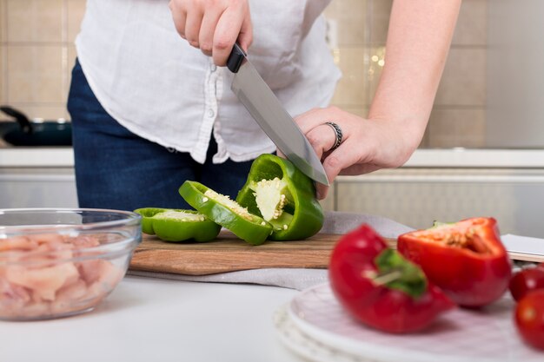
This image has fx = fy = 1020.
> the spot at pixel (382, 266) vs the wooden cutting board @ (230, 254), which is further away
wooden cutting board @ (230, 254)
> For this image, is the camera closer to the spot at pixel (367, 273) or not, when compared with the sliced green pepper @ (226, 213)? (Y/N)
Y
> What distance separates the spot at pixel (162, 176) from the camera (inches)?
48.4
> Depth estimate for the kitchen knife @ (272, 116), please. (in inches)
38.4
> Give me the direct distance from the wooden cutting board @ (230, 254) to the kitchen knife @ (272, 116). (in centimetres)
17.7
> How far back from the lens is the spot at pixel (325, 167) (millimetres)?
1015
